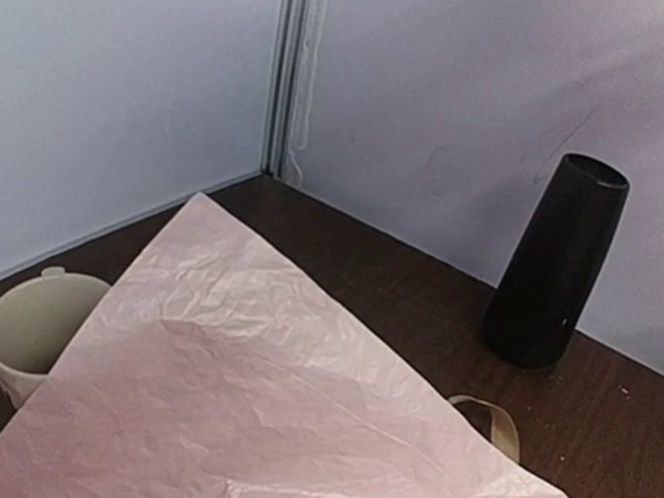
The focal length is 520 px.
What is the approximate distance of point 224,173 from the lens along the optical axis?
0.781 metres

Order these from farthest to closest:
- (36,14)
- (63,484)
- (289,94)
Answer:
(289,94) > (36,14) > (63,484)

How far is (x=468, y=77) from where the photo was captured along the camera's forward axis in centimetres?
61.0

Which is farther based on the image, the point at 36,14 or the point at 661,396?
the point at 661,396

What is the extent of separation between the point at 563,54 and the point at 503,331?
32.6 centimetres

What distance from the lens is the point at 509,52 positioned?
56.6cm

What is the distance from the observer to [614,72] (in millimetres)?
497

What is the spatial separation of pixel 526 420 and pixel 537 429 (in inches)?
0.57

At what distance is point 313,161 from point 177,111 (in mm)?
245

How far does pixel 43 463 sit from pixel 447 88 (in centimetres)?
59.6

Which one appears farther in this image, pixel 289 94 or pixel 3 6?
pixel 289 94

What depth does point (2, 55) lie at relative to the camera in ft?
1.399

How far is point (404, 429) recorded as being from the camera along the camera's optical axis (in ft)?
1.031

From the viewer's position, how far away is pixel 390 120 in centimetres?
70.2

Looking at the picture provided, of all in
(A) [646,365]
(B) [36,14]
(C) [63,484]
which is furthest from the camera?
(A) [646,365]

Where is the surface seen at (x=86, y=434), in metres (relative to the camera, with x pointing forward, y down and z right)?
(0.264, 0.105, -0.144)

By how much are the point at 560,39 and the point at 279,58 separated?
41.8cm

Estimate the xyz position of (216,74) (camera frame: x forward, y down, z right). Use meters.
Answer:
(0.679, -0.242, -0.161)

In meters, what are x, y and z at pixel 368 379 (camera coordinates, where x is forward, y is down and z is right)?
(0.302, 0.078, 0.022)

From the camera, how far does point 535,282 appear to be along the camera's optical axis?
1.523 feet

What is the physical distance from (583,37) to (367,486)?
20.17 inches

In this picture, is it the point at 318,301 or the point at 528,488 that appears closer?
the point at 318,301

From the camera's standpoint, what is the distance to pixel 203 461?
0.303m
